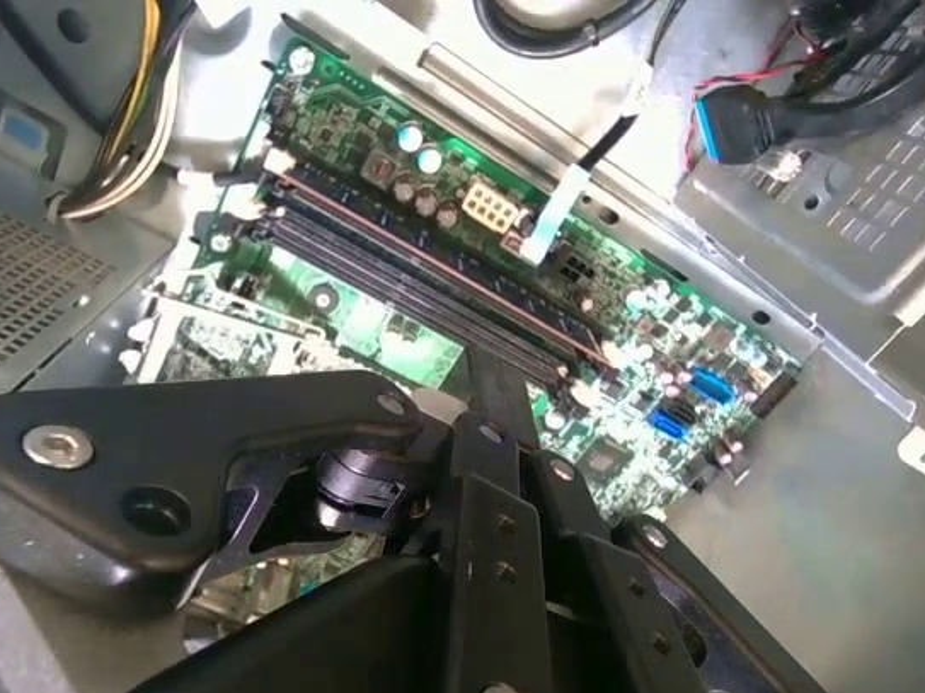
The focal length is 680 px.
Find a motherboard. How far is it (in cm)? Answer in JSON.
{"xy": [367, 254], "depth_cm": 25.4}
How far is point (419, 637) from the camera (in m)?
0.076
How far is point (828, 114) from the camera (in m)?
0.181
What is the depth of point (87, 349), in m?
0.207
